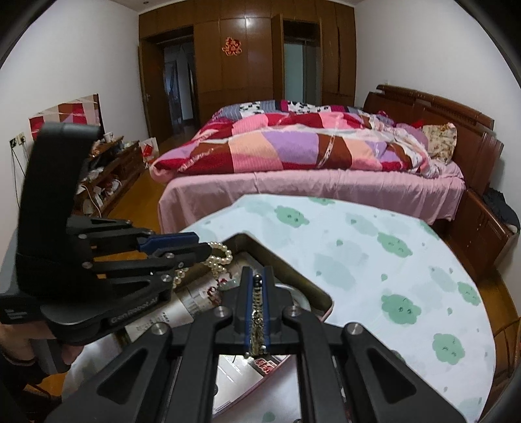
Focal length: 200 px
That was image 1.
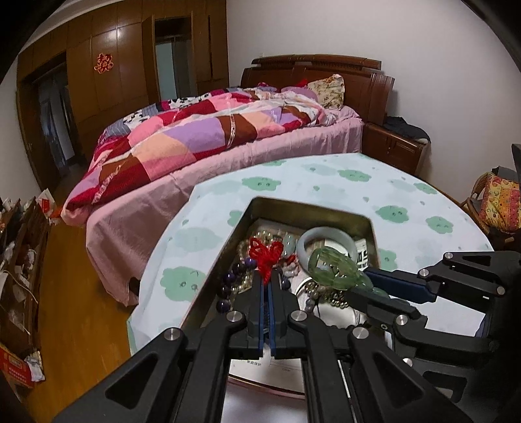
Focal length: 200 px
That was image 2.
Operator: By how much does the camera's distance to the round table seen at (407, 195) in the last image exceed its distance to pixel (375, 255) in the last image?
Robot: 139 mm
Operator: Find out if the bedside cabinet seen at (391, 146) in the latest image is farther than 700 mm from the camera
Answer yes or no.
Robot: yes
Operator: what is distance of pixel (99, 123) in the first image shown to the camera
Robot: 1383 mm
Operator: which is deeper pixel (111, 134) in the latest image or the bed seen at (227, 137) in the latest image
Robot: pixel (111, 134) in the latest image
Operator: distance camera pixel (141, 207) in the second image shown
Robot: 632 mm
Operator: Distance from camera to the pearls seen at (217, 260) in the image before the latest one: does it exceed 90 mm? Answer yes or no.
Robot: yes
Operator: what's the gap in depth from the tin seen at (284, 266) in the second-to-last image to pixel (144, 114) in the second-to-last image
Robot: 2314 mm
